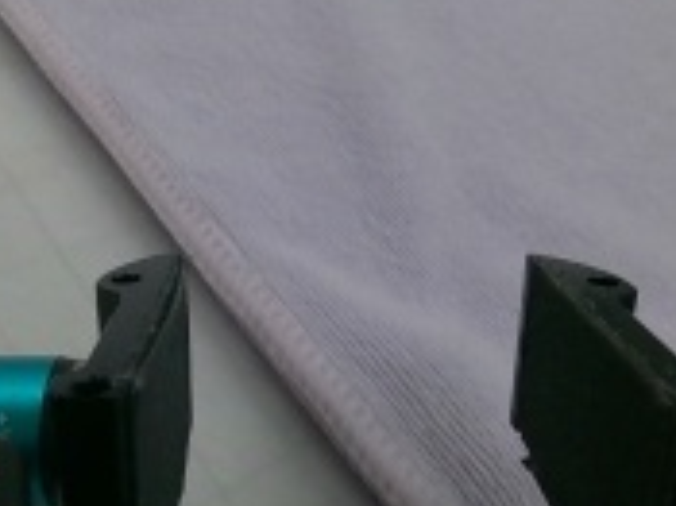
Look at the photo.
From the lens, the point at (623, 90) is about 232 millimetres away.
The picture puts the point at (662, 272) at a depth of 186 millimetres.
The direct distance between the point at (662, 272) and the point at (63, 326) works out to 127 millimetres.
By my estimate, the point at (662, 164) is 215 millimetres from the camera.
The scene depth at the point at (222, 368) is 133 millimetres.
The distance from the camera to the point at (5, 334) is 124 millimetres.
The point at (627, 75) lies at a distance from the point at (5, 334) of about 184 millimetres.
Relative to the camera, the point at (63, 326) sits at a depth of 128 millimetres.
